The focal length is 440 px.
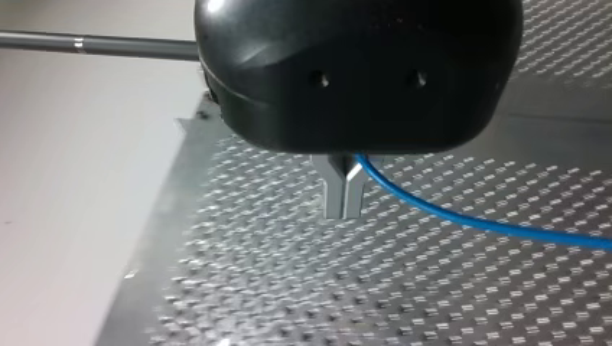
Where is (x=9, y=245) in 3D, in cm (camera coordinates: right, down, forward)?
(-32.8, 6.4, 47.7)

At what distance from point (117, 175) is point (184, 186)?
0.097 m

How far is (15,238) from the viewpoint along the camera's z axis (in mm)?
482

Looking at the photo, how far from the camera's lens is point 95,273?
447 millimetres

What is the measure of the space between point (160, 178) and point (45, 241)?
13.7cm

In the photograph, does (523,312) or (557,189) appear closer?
(523,312)

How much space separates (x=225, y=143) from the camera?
510 millimetres

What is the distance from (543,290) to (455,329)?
85mm

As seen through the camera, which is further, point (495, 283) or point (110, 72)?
point (110, 72)

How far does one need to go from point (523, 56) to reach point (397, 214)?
268mm

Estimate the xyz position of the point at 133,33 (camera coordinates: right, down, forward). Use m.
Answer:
(-0.270, -0.233, 0.671)

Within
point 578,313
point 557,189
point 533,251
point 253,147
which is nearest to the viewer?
point 578,313

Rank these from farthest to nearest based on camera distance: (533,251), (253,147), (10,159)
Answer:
(10,159) > (253,147) > (533,251)

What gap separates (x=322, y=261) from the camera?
0.416m

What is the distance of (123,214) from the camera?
0.487 meters

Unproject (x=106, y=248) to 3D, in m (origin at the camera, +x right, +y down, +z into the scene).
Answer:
(-0.215, 0.065, 0.463)

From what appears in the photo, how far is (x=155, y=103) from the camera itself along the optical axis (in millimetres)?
587

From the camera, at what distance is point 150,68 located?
0.634 m

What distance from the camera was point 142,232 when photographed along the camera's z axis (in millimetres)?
467

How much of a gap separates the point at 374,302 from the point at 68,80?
543 millimetres

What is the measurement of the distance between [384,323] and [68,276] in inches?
12.56

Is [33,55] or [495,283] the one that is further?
[33,55]

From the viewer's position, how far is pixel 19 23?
2.337 ft
